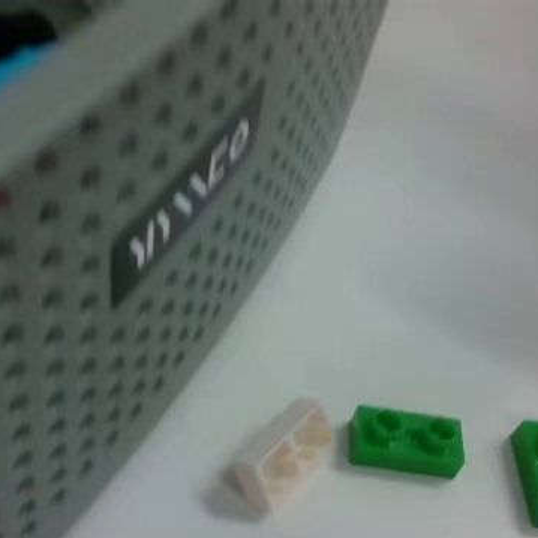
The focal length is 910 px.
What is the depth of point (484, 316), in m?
0.31
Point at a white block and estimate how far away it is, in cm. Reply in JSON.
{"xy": [292, 445], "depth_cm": 25.8}
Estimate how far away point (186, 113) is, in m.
0.16
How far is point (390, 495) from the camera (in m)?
0.27
